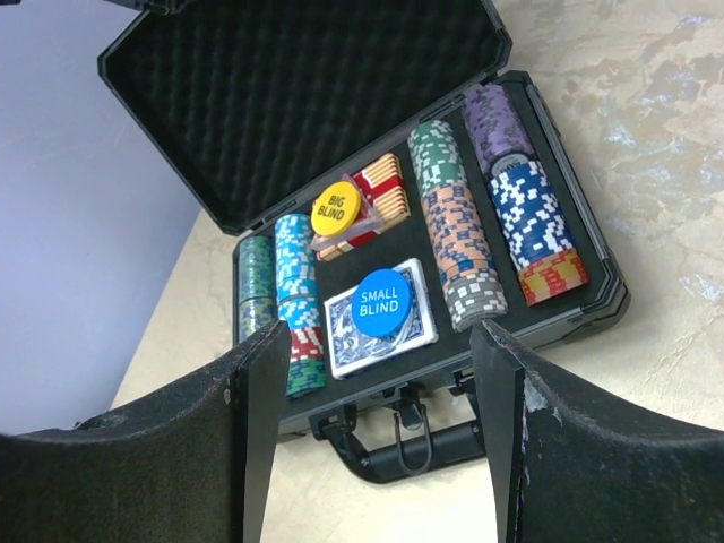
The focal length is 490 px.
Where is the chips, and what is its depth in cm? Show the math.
Location: (457, 243)
Opposite edges: (428, 231), (478, 215)
Span in the image = sqrt((478 - 428)^2 + (231 - 215)^2) = 52 px
Real span ≈ 3.6 cm
Depth = focal length * real span / span in the image = 490 * 3.6 / 52 = 33.9 cm
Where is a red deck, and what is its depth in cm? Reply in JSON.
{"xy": [381, 187], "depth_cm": 40.9}
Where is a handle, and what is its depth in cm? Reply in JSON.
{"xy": [412, 453], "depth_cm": 35.2}
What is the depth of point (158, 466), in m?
0.063
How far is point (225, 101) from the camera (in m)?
0.504
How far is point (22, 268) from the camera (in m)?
0.601
